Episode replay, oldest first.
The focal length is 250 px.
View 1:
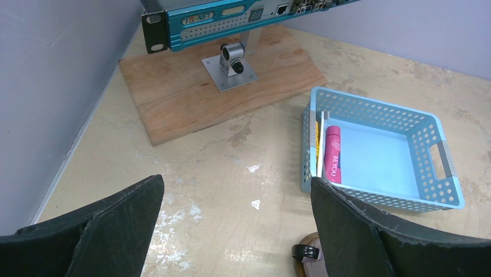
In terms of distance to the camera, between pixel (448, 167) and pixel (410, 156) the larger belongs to pixel (410, 156).
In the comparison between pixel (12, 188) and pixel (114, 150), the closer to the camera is pixel (12, 188).
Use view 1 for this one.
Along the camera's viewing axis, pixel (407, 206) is 48 cm out.
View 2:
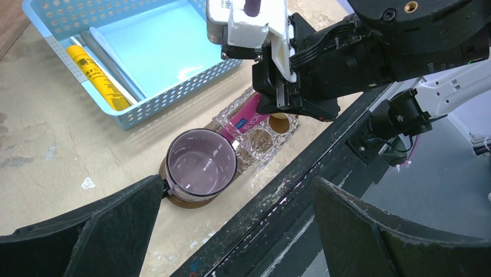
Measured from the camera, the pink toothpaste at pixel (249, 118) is 33 cm away.
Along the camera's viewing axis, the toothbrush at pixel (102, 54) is 42 cm out.
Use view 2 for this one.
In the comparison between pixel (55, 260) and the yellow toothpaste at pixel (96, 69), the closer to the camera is pixel (55, 260).
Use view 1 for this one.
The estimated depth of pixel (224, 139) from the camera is 51 cm.
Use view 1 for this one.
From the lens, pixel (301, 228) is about 45 cm away.
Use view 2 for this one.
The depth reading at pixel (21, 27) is 39 cm.
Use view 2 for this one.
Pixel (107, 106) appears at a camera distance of 32 cm.
